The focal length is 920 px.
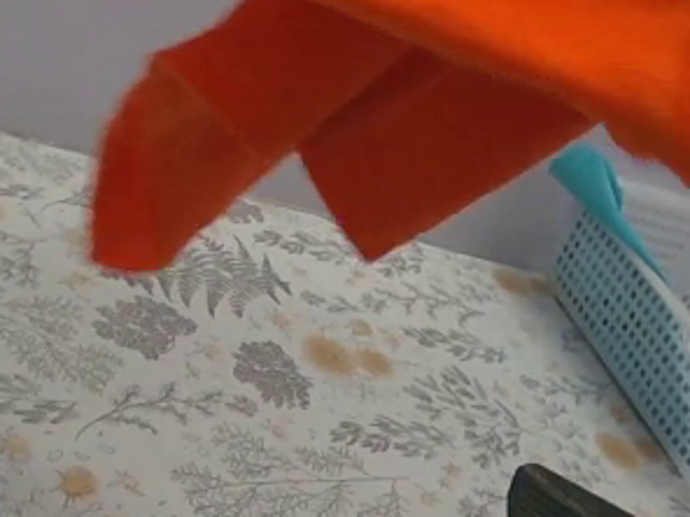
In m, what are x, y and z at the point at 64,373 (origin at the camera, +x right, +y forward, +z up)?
(-0.161, 0.508, -0.065)

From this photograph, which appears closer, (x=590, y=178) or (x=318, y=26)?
(x=318, y=26)

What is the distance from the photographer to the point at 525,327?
0.833m

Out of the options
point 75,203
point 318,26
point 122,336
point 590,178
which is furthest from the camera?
point 590,178

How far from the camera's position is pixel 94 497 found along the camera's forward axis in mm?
450

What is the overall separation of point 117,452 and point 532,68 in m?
0.358

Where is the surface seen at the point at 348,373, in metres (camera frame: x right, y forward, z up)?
(0.002, 0.645, -0.082)

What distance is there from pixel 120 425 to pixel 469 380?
1.018 feet

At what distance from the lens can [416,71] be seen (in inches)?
10.06

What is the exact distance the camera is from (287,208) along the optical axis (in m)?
0.790

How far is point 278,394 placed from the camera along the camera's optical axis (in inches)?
23.16

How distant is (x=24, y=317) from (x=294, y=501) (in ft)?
0.635

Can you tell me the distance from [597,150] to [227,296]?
0.431 meters

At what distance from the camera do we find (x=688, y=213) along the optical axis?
0.978 m

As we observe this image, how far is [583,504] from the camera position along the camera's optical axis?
0.119 m

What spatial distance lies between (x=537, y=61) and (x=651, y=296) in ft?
2.040

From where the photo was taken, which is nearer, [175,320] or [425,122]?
[425,122]

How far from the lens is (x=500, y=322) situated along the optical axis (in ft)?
2.665

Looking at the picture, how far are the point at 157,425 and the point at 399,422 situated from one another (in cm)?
18.8

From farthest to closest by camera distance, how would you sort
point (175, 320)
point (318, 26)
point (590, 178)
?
point (590, 178)
point (175, 320)
point (318, 26)

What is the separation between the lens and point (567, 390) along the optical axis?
0.781 metres

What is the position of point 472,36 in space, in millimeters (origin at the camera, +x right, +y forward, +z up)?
(26, 199, 45)

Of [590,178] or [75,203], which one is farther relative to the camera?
[590,178]
